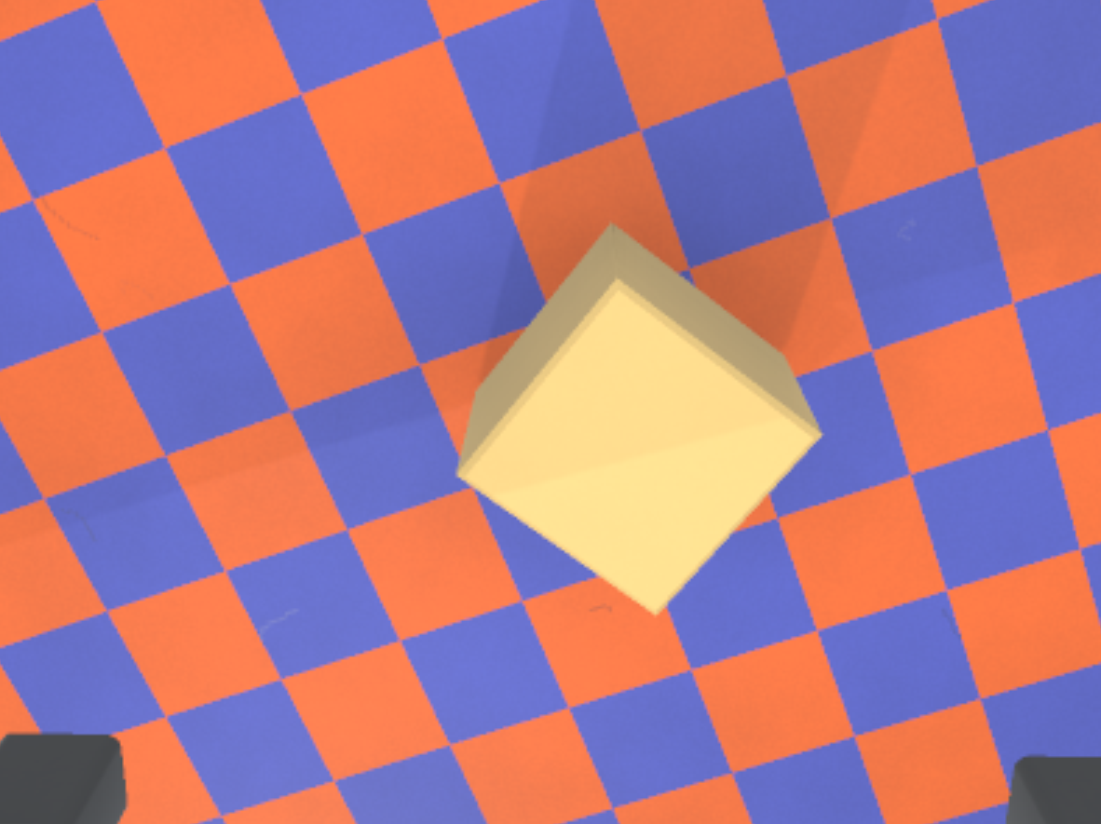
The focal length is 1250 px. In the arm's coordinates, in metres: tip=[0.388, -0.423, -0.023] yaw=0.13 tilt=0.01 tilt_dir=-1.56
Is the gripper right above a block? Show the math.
Block: at (635, 423)
Spot straight below the gripper: (572, 438)
Gap right in the picture ≈ 0.008 m
Gap up in the picture ≈ 0.003 m
Picture right, in the arm's axes = (cos(yaw), sin(yaw)) = (cos(0.13), sin(0.13)) = (0.992, 0.130)
Picture up, in the arm's axes = (-sin(yaw), cos(yaw)) = (-0.130, 0.992)
Move = gap right × picture right + gap up × picture up = 0.008 × (0.992, 0.130) + 0.003 × (-0.130, 0.992) = (0.008, 0.004) m
Goal = tip + move = (0.388, -0.423) + (0.008, 0.004) = (0.396, -0.419) m
Distance to move = √(0.008² + 0.004²) = 0.009 m
Lined up (within 0.02 m)? 0.009 < 0.02, so yes
